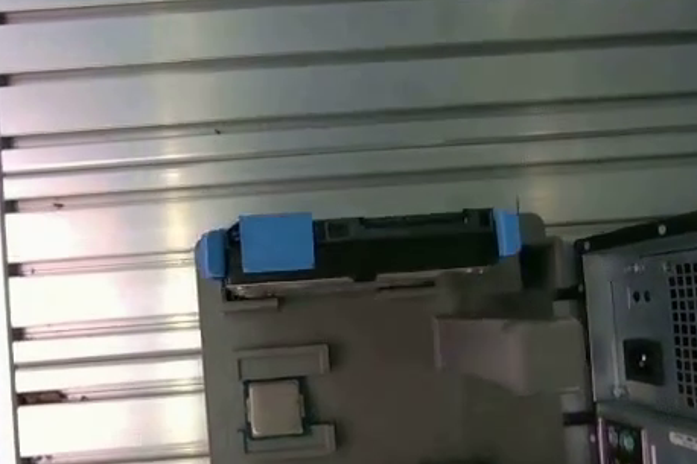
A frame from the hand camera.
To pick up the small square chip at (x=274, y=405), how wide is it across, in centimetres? 3.3 cm.
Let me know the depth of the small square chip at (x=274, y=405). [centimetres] 35.6 cm.
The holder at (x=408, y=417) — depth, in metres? 0.367 m.
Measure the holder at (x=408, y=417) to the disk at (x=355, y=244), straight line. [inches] 7.1 in.
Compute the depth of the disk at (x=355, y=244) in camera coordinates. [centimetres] 22.1 cm.
